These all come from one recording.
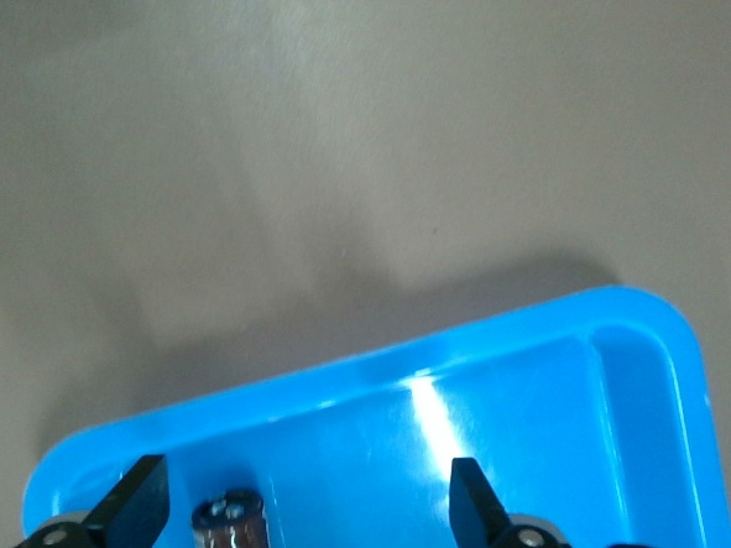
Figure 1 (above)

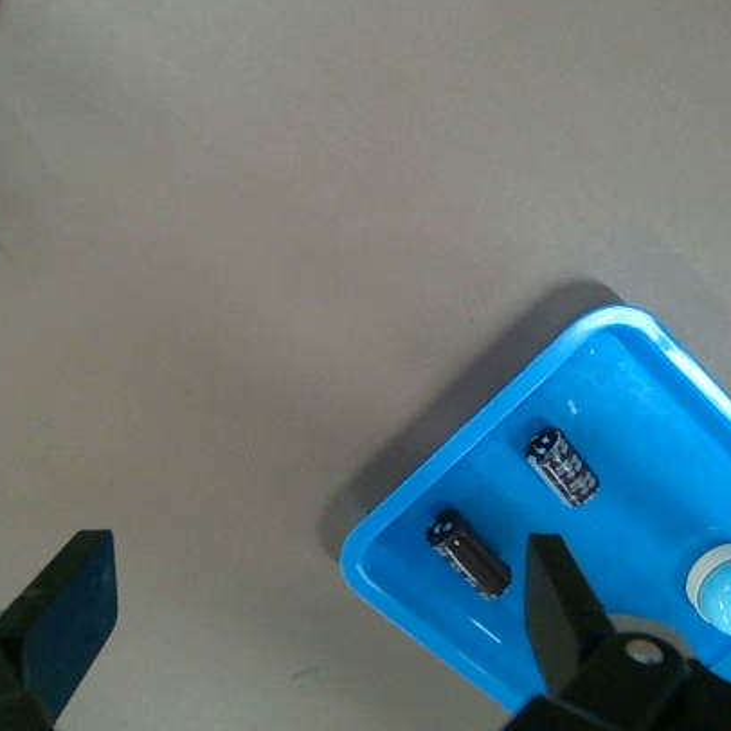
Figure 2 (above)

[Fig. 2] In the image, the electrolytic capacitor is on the right.
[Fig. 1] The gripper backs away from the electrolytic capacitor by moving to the right.
